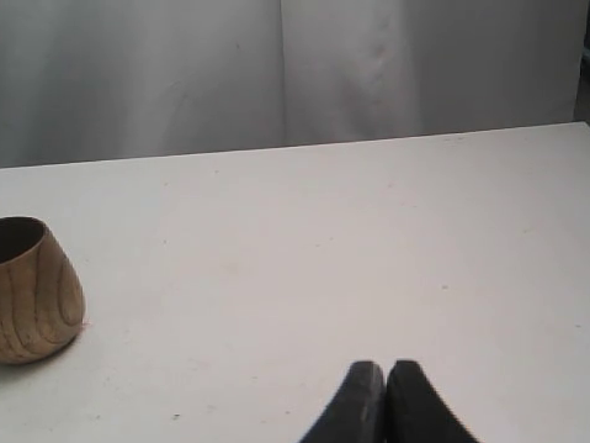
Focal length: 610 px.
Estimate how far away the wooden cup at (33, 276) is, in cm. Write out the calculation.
Physical size ≈ 9.0 cm
Endpoints: (33, 219), (33, 360)
Apparent size = 360 - 219 = 141 px
Distance from the camera = focal length * physical size / apparent size = 610 * 9.0 / 141 = 38.9 cm
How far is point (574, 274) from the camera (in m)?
0.454
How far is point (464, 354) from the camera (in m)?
0.387
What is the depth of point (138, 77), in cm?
83.2
